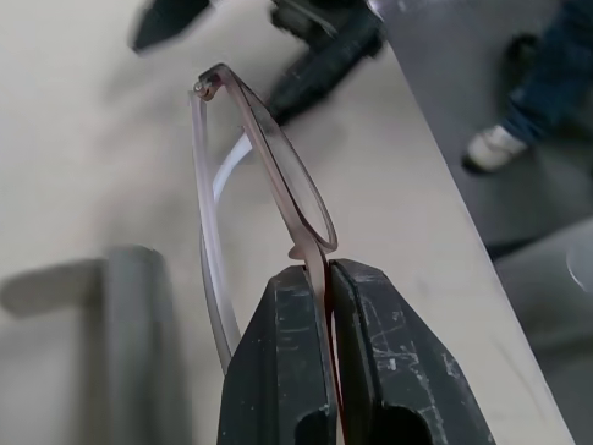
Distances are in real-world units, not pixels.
Distance from the spot at 86,287 to the spot at 306,279?
Looks like 0.107 m.
Distance from the spot at 470,342 to the spot at 379,318?
Looks like 0.118 m.
Distance from the spot at 171,164 to the spot at 106,245?
Looks like 0.050 m.
Let me know the depth of the spot at 379,318.
I'd say 0.074 m.
